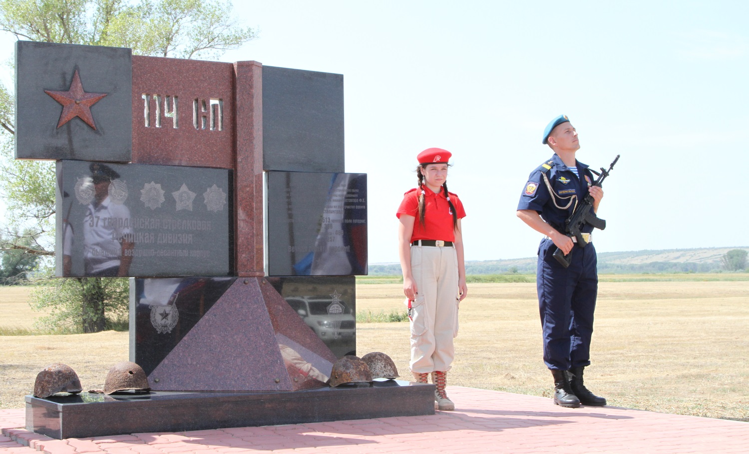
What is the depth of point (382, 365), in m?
6.08
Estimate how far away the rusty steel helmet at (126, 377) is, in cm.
539.8
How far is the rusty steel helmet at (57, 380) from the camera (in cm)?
527.3
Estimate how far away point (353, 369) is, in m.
5.75
